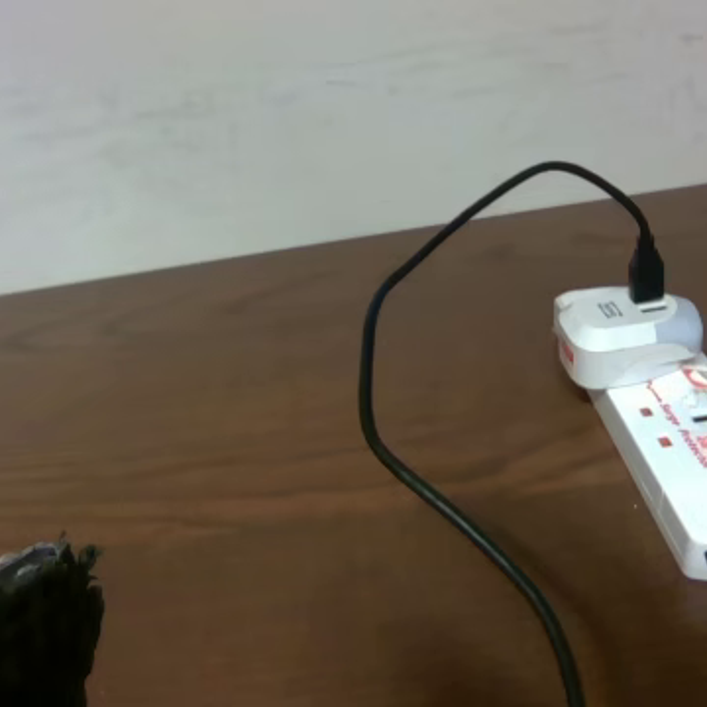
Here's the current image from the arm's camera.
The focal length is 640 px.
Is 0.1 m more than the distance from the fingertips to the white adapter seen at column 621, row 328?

no

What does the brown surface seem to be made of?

It seems to be made of wood or a wood-look material.

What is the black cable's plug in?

the white adapter

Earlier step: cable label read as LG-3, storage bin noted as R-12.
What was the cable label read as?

The cable label was read as LG-3.

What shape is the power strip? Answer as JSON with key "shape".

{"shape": "long rectangular bar"}

